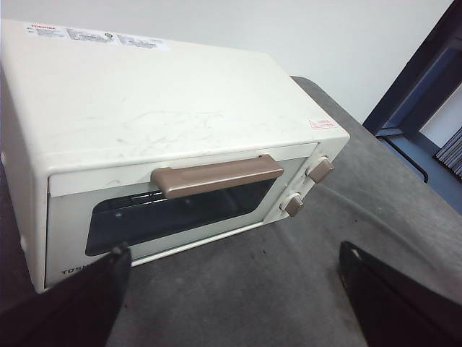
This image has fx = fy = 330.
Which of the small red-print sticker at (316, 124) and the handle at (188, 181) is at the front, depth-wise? handle
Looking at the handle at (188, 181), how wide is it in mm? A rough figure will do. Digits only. 24
